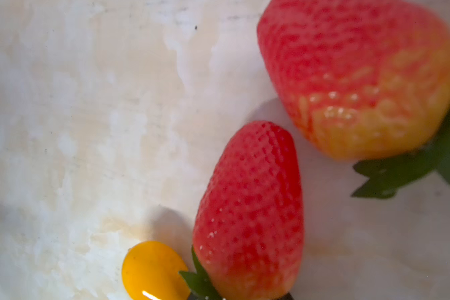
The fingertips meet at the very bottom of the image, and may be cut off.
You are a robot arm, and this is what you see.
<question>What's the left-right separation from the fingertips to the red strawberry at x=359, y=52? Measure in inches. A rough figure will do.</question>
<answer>1 inch to the right</answer>
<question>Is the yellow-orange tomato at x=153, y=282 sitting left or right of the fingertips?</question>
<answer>Left</answer>
